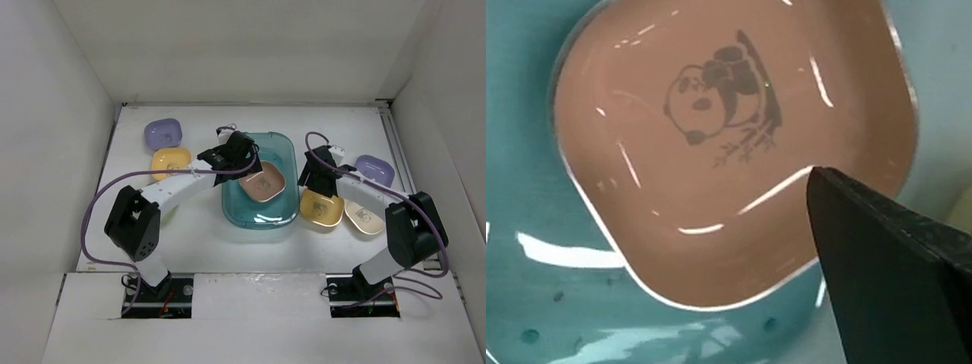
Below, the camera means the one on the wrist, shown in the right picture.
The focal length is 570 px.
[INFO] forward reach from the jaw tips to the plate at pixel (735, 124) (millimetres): 83
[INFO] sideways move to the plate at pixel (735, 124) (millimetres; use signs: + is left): -42
